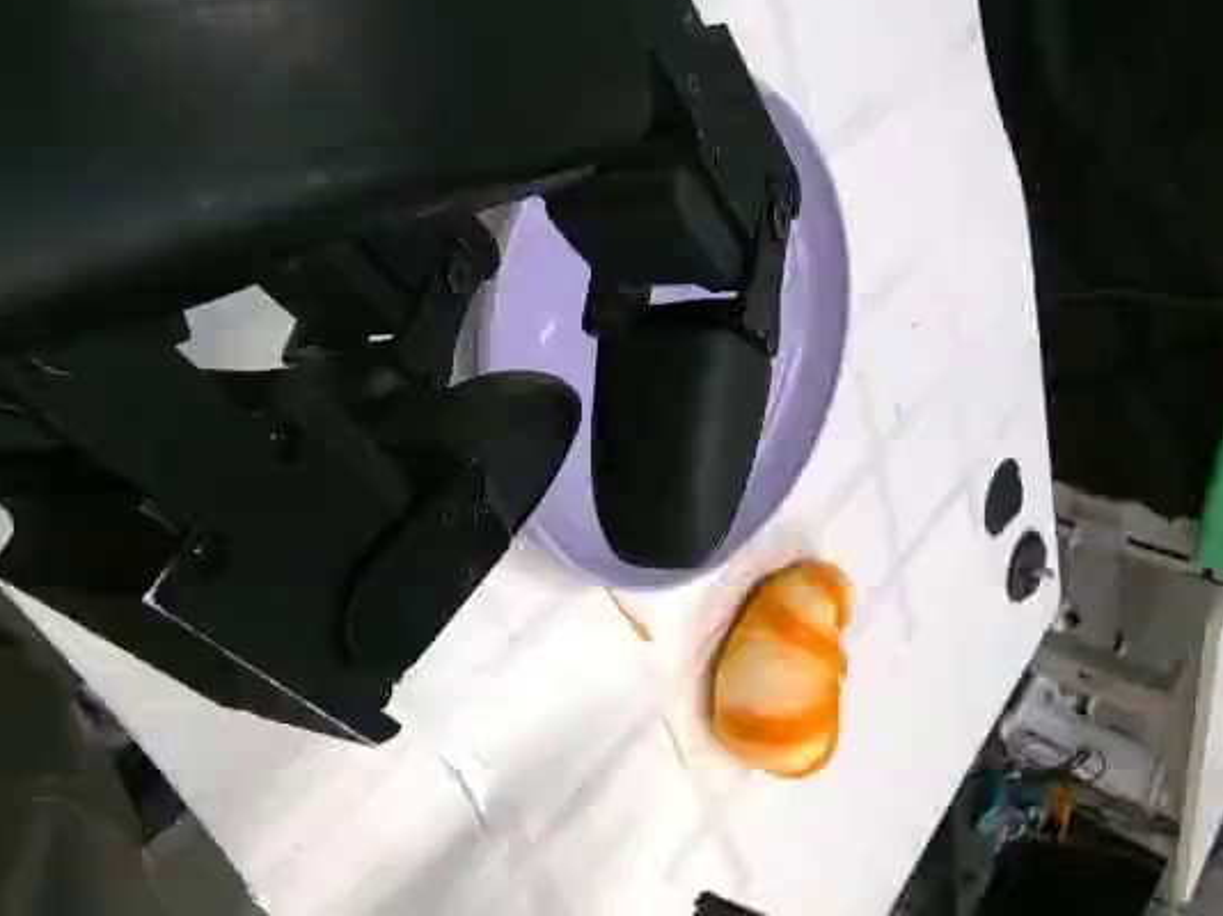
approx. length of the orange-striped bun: 9.5 centimeters
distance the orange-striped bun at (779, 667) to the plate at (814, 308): 16.2 centimeters
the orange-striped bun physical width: 6.3 centimeters
